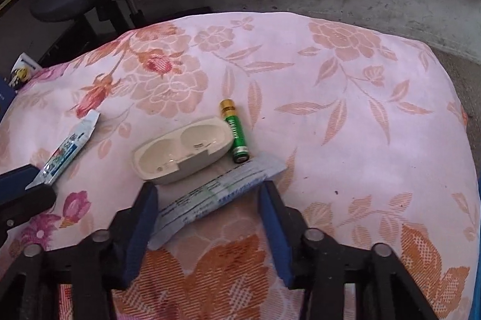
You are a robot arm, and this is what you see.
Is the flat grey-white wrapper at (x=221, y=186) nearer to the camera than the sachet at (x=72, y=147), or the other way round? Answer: the flat grey-white wrapper
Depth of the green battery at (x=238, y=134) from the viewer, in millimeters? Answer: 135 mm
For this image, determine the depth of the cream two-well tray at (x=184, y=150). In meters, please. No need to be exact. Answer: 0.13 m
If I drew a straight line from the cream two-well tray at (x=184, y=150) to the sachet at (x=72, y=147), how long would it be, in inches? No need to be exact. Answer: 3 in
